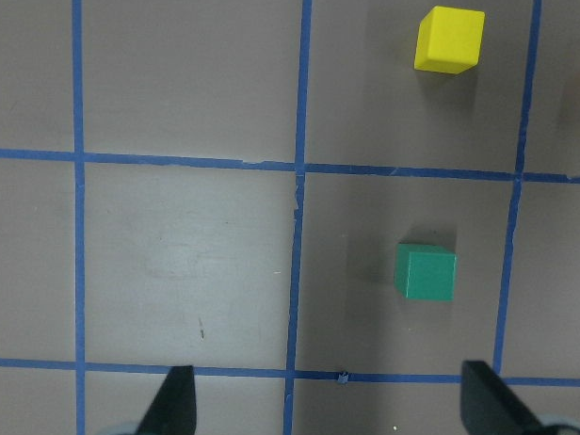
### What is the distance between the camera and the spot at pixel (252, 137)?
Somewhere near 47cm.

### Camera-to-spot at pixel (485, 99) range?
It's 47cm away.

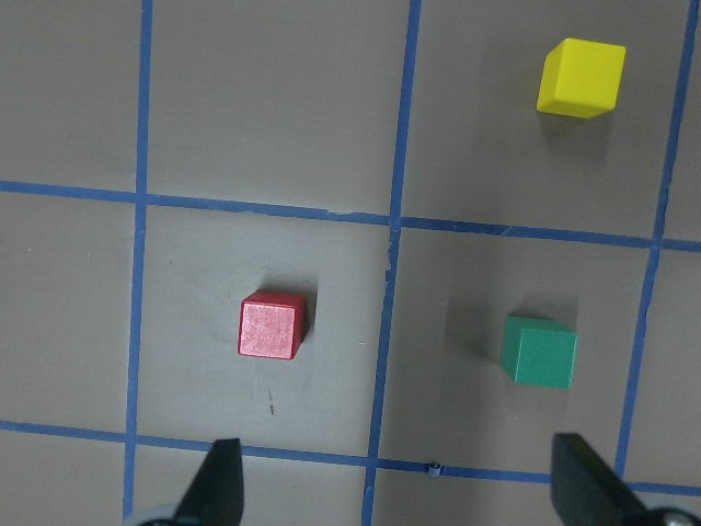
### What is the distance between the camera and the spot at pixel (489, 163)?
Somewhere near 46cm.

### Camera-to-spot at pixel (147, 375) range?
It's 50cm away.

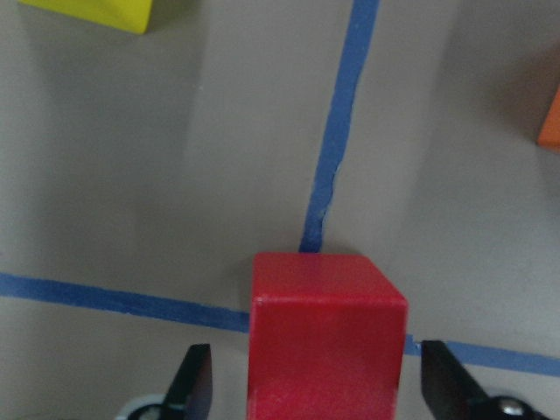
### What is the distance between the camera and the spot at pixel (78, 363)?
Somewhere near 18cm.

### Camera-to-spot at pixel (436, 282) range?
It's 18cm away.

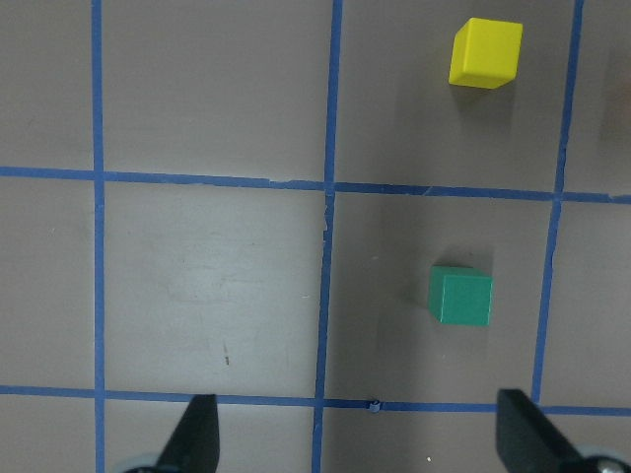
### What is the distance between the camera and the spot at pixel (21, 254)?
Somewhere near 48cm.

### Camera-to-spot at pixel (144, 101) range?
It's 46cm away.

